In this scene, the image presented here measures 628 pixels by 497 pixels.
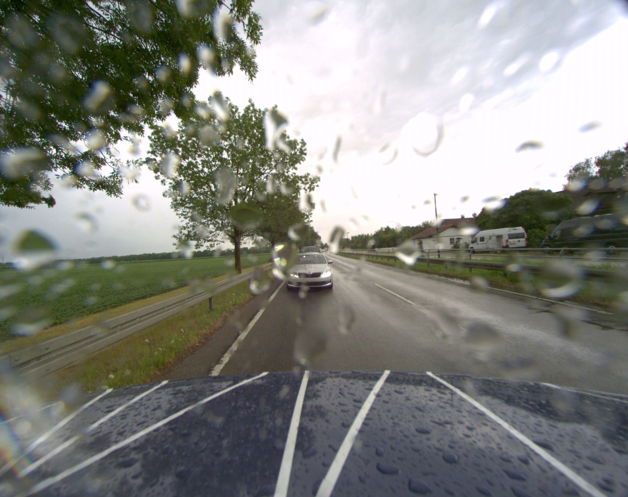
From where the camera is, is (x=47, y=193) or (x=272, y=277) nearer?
(x=47, y=193)

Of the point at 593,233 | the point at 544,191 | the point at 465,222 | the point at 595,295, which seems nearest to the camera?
the point at 595,295

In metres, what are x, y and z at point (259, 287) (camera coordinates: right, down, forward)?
(-2.34, 1.67, 10.03)

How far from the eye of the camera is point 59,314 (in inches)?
452

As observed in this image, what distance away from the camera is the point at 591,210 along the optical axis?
92.5ft

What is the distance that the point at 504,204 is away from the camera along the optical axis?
28838 millimetres

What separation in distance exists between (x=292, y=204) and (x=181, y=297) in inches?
436

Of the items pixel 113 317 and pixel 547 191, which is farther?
pixel 547 191

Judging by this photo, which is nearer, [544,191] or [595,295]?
[595,295]

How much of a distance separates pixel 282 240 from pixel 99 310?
33.1 meters

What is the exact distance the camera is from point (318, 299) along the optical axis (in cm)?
786

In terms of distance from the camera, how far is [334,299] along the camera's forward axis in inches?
302

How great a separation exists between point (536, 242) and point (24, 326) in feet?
122

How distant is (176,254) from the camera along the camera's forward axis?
17522 millimetres

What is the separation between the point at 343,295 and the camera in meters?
8.49

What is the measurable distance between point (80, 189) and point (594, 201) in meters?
44.2

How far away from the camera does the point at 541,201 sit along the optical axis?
85.2 feet

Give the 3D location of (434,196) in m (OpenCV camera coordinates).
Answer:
(8.98, -3.83, 18.06)

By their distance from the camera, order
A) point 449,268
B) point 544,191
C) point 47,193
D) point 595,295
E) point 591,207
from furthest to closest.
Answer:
1. point 591,207
2. point 544,191
3. point 449,268
4. point 595,295
5. point 47,193

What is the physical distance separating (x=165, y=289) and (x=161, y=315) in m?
17.9

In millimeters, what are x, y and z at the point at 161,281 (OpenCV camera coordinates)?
(-15399, 3295, 23284)

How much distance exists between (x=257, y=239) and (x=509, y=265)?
36962mm

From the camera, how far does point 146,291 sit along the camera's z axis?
17865mm
